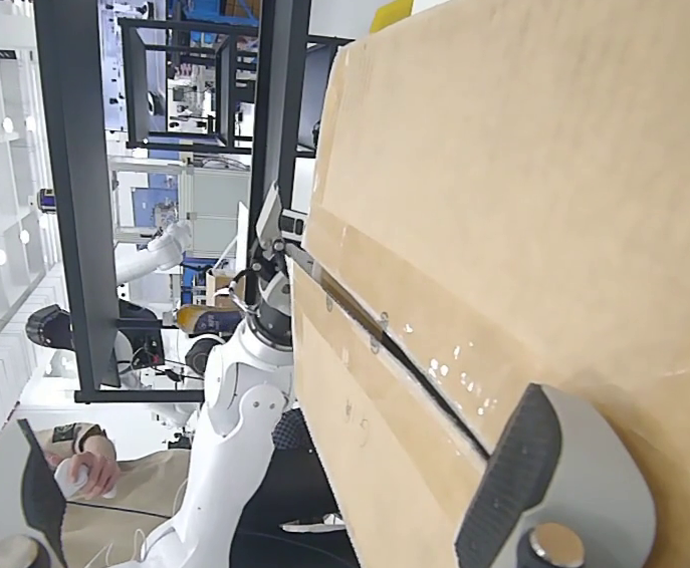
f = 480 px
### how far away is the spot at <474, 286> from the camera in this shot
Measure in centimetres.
About 14 centimetres.

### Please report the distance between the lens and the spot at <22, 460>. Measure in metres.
About 0.08 metres.

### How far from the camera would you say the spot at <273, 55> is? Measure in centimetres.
About 98 centimetres.

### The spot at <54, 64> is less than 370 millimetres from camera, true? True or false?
False.

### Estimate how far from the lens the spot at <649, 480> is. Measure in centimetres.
About 8 centimetres.

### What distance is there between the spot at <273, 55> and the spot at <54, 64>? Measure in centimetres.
About 41 centimetres.

